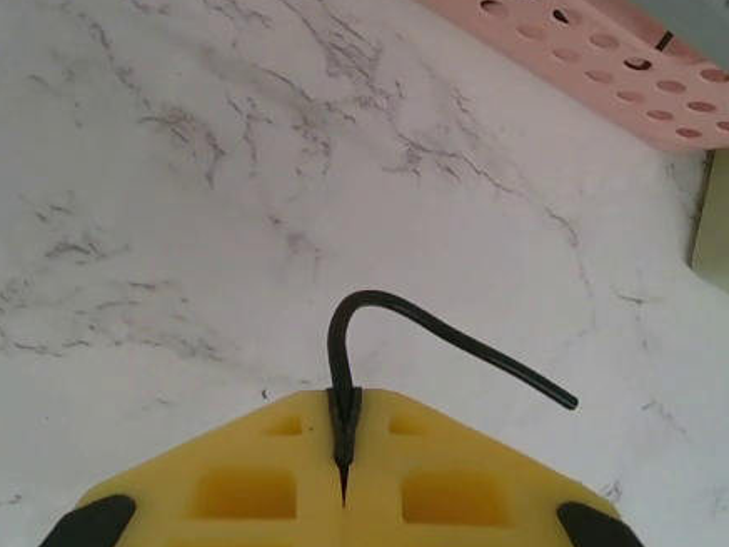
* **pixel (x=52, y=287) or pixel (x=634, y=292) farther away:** Pixel (x=634, y=292).
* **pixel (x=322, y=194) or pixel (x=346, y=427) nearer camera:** Pixel (x=346, y=427).
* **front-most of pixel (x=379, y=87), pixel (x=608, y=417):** Pixel (x=379, y=87).
